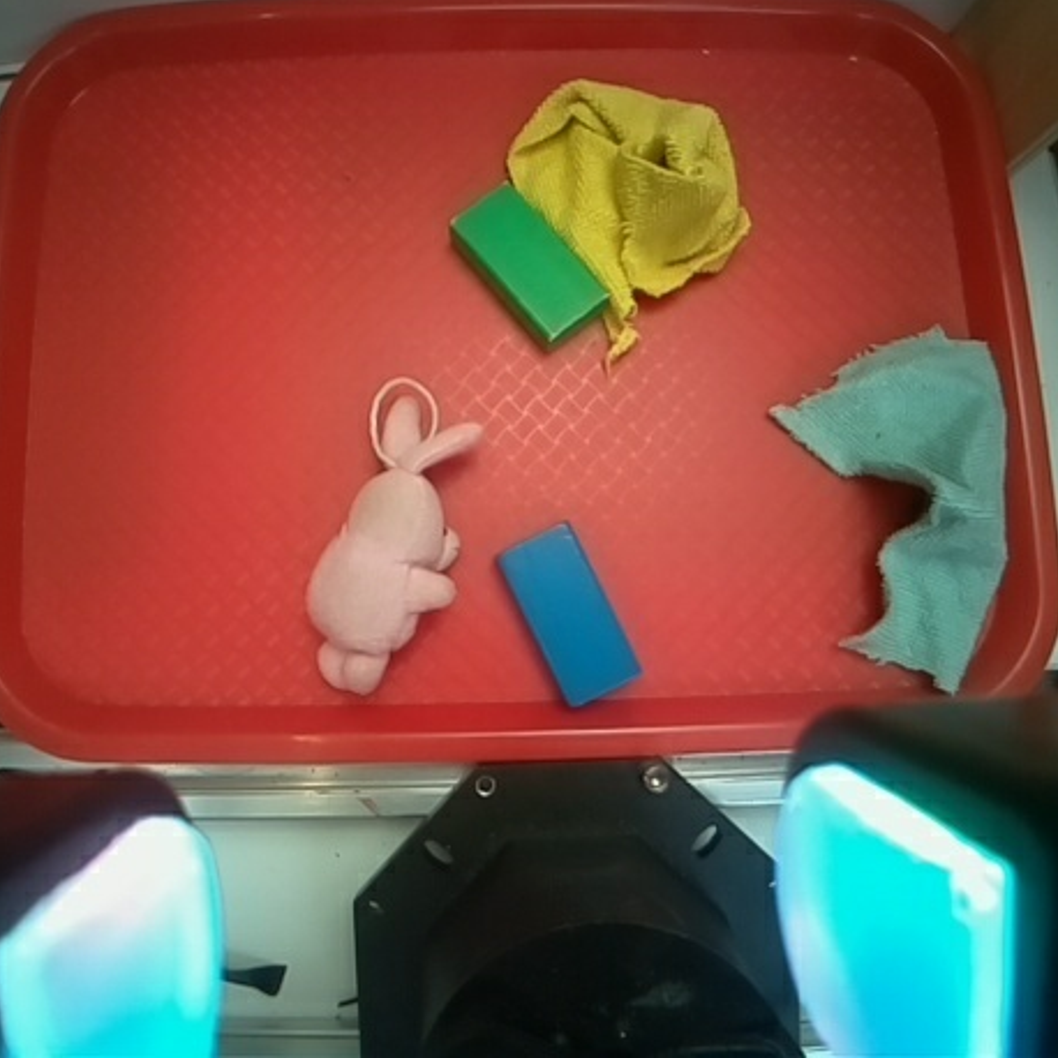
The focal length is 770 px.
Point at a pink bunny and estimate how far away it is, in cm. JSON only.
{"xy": [380, 571], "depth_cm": 25.2}
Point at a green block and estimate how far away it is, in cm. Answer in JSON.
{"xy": [532, 262], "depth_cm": 27.6}
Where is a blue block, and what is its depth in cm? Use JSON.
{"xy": [567, 613], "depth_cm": 26.8}
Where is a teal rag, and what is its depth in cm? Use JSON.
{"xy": [966, 486], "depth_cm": 26.4}
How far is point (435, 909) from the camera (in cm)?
24.6
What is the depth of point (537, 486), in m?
0.284
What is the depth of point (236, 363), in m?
0.285
